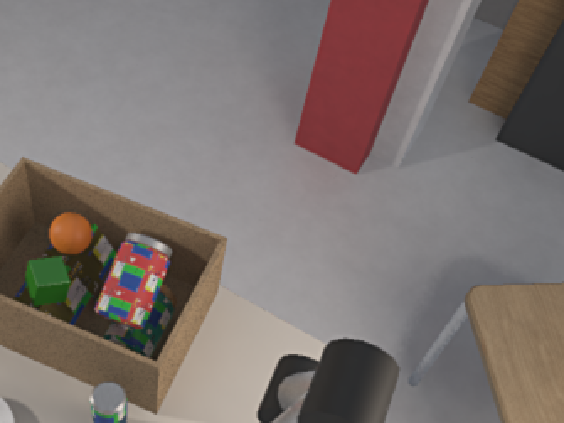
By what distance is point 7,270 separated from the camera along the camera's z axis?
51.76 inches

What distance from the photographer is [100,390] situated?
107.0 cm

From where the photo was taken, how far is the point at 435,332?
223.2 cm

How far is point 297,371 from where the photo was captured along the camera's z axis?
80.5cm

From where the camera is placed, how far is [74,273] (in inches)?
48.56

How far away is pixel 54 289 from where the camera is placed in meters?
1.14

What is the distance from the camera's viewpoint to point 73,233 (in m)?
1.19

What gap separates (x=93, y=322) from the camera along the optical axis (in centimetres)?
128.0

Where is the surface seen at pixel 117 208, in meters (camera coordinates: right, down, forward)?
(-0.278, -0.006, 1.263)

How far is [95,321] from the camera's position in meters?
1.28

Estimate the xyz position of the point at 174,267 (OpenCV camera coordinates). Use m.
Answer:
(-0.192, 0.098, 1.335)

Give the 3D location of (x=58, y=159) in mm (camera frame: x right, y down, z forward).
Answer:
(-721, -170, 2404)
